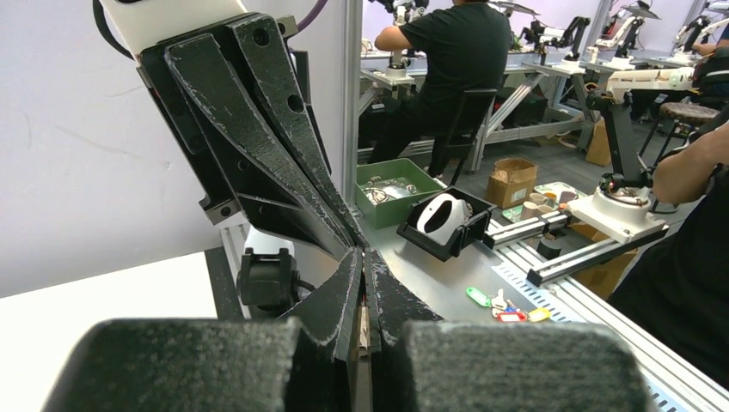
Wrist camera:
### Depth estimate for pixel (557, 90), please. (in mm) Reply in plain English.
The distance between the lens and pixel (557, 90) is 3544 mm.

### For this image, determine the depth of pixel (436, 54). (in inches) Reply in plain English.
Relative to the camera, pixel (436, 54) sits at a depth of 66.9 in.

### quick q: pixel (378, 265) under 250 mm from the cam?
yes

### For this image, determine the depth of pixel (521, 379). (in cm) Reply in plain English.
The z-distance from the camera to pixel (521, 379) is 3.0 cm.

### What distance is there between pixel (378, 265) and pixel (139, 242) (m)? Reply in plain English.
From pixel (378, 265) to pixel (139, 242) it is 0.763 m.

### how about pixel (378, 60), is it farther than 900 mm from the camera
yes

